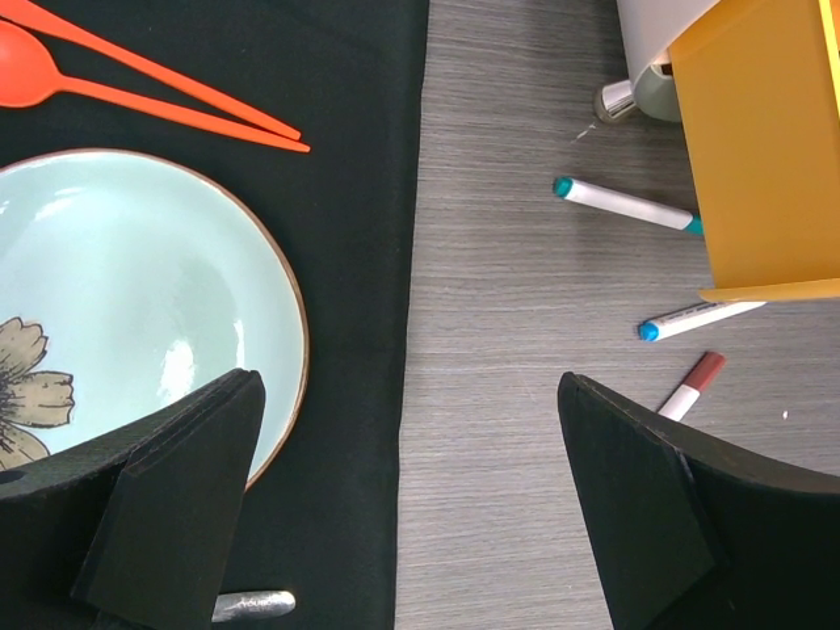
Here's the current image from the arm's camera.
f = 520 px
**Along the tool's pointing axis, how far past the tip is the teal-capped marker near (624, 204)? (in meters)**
That'd be 0.180 meters.

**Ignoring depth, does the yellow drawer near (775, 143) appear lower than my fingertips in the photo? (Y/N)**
N.

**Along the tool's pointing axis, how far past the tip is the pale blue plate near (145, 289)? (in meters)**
That'd be 0.105 meters.

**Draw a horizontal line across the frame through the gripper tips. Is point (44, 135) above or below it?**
In the frame, point (44, 135) is above the gripper tips.

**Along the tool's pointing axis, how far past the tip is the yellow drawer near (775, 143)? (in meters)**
That'd be 0.087 meters.

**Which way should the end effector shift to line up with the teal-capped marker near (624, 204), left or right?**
Right for the teal-capped marker near (624, 204).

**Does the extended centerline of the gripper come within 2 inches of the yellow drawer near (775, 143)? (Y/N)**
N

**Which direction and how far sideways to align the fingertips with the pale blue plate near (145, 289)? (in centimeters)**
For the pale blue plate near (145, 289): 14.3 centimeters left.

